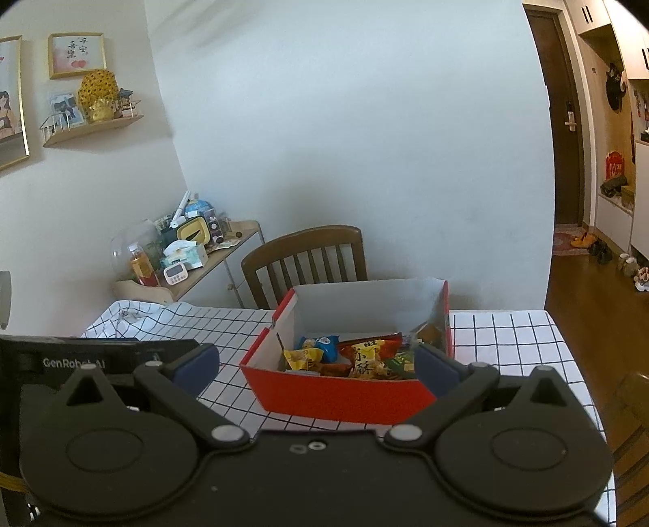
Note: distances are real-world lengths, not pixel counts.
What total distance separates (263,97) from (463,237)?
994 millimetres

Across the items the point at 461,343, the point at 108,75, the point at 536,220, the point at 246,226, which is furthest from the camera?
the point at 246,226

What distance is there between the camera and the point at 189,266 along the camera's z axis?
3.368 ft

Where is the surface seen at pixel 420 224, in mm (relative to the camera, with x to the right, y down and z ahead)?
(406, -206, 1148)

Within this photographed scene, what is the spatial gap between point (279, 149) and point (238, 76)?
1.272 ft

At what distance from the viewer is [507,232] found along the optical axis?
104.2cm

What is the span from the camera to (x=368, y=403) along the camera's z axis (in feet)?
1.152

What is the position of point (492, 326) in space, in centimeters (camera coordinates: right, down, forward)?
(31.9, 9.3, 48.4)

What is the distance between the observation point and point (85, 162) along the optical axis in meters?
0.824

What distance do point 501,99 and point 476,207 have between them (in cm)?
44.3

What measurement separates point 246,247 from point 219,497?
4.103 ft

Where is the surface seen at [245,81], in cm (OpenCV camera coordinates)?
(-30.4, -81.1, 104.8)

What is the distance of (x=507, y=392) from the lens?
7.2cm

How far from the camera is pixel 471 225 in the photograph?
42.61 inches

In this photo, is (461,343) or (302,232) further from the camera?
(302,232)

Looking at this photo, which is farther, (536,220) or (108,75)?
(536,220)

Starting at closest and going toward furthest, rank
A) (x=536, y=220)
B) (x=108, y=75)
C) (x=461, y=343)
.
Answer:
(x=461, y=343) → (x=108, y=75) → (x=536, y=220)

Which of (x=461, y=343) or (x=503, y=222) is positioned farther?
(x=503, y=222)

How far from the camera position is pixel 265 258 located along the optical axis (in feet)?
3.564

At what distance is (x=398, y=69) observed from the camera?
87.5 cm

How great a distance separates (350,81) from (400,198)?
0.495 metres

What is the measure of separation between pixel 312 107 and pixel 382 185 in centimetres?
41.2

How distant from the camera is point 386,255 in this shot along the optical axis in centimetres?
126.2
